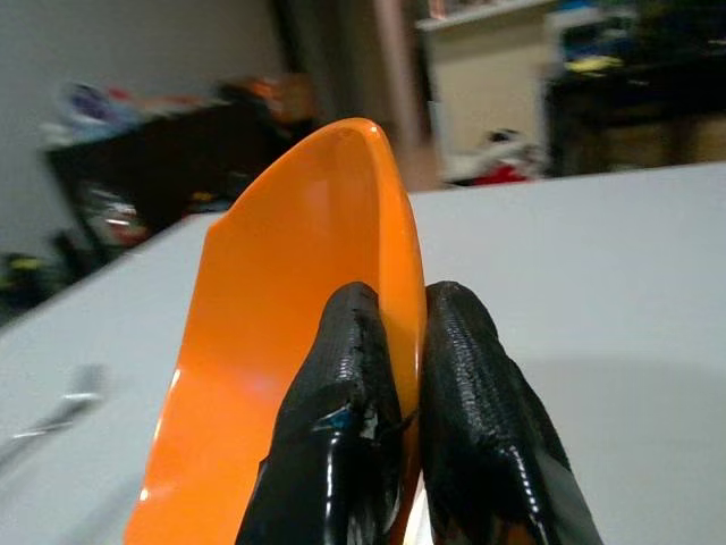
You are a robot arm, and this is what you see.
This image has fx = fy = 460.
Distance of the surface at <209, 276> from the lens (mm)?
216 mm or so.
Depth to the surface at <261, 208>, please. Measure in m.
It's about 0.186 m away.
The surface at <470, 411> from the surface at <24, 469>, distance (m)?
Looks like 0.421 m.
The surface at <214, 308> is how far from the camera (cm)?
The camera is 21.9 cm from the surface at <214, 308>.
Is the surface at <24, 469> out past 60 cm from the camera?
no
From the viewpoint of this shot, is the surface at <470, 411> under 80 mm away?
yes
